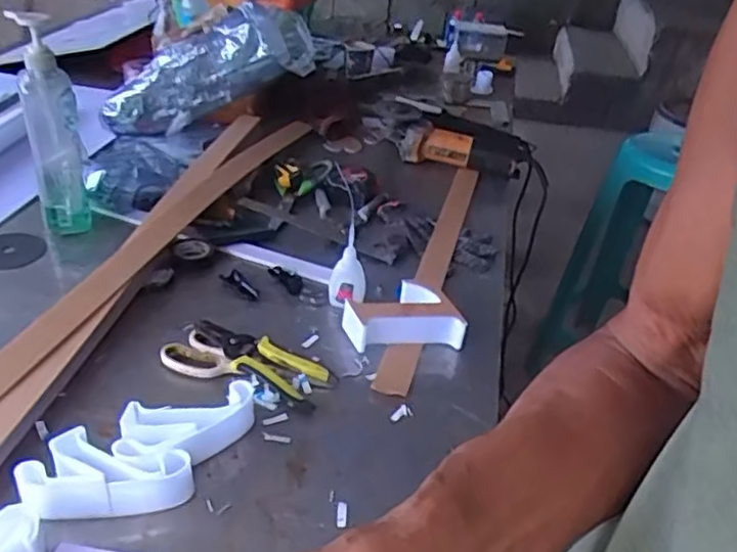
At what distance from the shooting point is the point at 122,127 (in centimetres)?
122.5

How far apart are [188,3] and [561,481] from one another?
1.417m

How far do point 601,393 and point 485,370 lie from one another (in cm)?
43.8

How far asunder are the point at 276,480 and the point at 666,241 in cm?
43.2

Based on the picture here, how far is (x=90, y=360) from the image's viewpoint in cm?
72.3

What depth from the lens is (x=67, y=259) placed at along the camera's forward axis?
0.900 meters

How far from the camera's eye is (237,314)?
828mm

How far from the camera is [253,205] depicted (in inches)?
40.86

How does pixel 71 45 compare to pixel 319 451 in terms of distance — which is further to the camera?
pixel 71 45

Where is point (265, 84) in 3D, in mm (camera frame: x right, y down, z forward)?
(-197, -368, 1302)

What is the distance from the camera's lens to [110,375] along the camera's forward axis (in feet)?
2.358

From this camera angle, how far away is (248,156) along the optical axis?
1138 millimetres

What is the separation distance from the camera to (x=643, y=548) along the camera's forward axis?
0.944 ft

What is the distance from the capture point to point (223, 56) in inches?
47.20

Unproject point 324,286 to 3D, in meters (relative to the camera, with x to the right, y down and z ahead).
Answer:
(-0.057, 0.014, 0.894)

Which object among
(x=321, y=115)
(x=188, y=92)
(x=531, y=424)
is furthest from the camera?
(x=321, y=115)

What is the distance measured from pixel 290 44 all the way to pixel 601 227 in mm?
961

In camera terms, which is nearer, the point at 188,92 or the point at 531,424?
the point at 531,424

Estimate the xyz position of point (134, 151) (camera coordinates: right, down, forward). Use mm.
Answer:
(-396, -211, 1150)

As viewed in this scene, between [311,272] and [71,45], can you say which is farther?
[71,45]

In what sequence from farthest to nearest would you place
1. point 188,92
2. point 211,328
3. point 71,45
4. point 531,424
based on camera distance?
1. point 71,45
2. point 188,92
3. point 211,328
4. point 531,424

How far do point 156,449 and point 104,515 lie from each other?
6.6cm

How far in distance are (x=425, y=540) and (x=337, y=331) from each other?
0.596 metres
